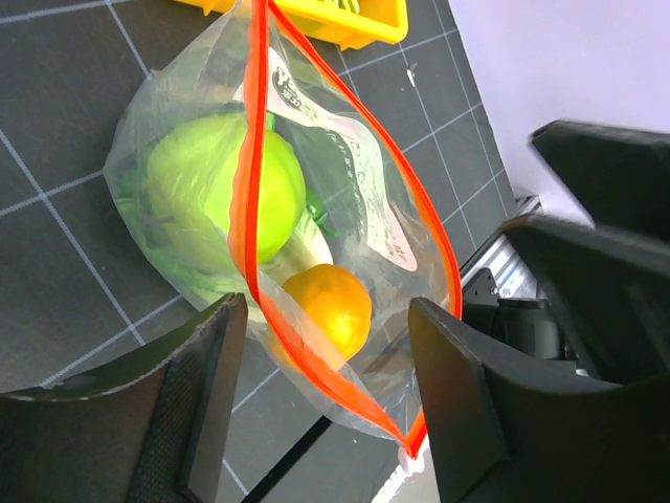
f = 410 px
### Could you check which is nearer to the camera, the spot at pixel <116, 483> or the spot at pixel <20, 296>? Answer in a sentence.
Measured from the camera, the closer of the spot at pixel <116, 483> and the spot at pixel <20, 296> is the spot at pixel <116, 483>.

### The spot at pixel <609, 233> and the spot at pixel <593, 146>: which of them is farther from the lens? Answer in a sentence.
Looking at the spot at pixel <609, 233> and the spot at pixel <593, 146>, the one further back is the spot at pixel <593, 146>.

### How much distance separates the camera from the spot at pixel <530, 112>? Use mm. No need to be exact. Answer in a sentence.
The spot at pixel <530, 112> sits 620 mm from the camera.

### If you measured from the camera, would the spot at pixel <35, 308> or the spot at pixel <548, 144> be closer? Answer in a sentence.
Of the spot at pixel <35, 308> and the spot at pixel <548, 144>, the camera is closer to the spot at pixel <548, 144>.

